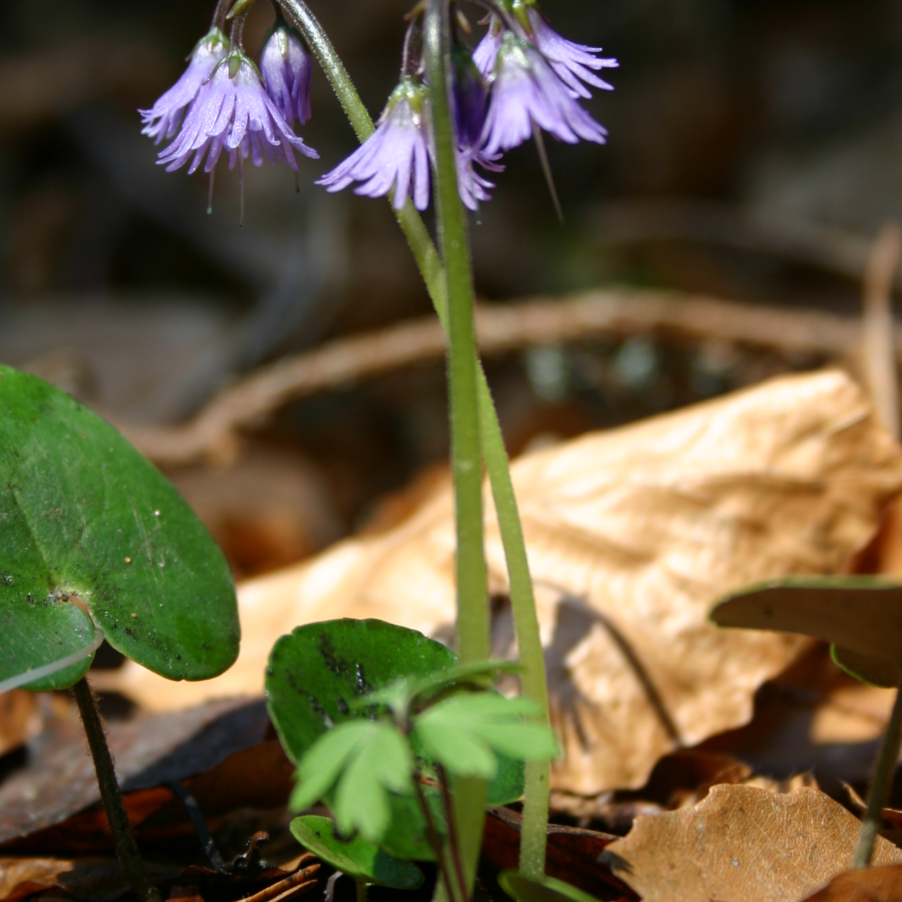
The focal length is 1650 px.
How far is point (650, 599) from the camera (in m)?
0.210
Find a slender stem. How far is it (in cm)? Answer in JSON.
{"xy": [462, 478], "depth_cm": 14.8}
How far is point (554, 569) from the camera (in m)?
0.216
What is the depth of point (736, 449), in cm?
22.2
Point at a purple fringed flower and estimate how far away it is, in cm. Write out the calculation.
Pixel: (402, 157)
Edge pixels: (355, 148), (497, 167)
Apparent span = √((497 - 355)² + (167 - 148)²) = 143 px
Actual span ≈ 1.4 cm
Distance from the camera = focal length × actual span / apparent span = 1650 × 1.4 / 143 = 16.2 cm
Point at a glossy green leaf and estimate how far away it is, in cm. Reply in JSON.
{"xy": [22, 528], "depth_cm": 17.1}
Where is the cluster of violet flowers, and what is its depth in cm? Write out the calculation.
Pixel: (401, 140)
Edge pixels: (144, 123), (610, 86)
Apparent span = √((610 - 144)² + (123 - 86)²) = 467 px
Actual span ≈ 4.5 cm
Distance from the camera = focal length × actual span / apparent span = 1650 × 4.5 / 467 = 15.9 cm
